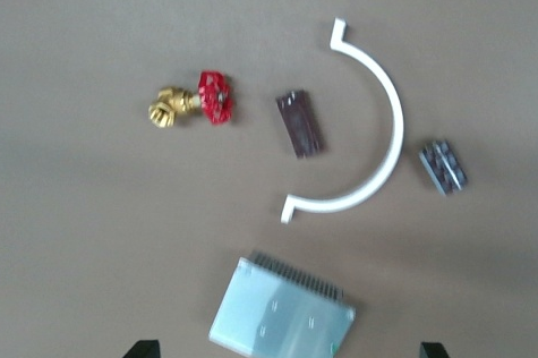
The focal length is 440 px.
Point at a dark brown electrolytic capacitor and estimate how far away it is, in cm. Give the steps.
Location: (300, 124)
Endpoints: (290, 92), (311, 155)
Size in pixels = √((311 - 290)² + (155 - 92)²) = 66 px
Real size ≈ 6.5 cm
Distance from the camera = focal length · real size / size in pixels = 440 · 6.5 / 66 = 43.3 cm
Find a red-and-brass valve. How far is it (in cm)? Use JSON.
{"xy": [194, 104], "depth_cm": 41.7}
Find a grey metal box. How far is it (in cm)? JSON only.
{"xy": [281, 318], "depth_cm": 45.6}
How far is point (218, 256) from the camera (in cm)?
48.5
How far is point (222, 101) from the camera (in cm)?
41.4
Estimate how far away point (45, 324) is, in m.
0.53
